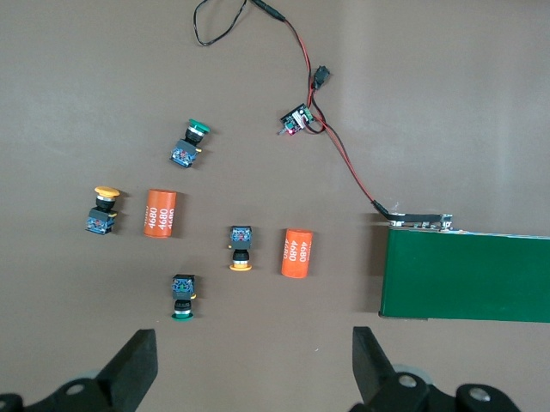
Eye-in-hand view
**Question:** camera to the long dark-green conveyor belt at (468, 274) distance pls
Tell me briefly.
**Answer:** About 55.6 centimetres from the camera.

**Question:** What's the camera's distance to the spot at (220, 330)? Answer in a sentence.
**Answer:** It's 62.6 centimetres away.

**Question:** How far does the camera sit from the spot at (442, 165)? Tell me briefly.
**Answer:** 60.5 centimetres or so.

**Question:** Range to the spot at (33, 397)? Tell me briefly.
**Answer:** Somewhere near 62.5 centimetres.

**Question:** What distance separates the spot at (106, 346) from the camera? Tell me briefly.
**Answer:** Depth: 62.0 centimetres.

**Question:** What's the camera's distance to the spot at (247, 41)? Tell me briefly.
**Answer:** Close to 56.9 centimetres.

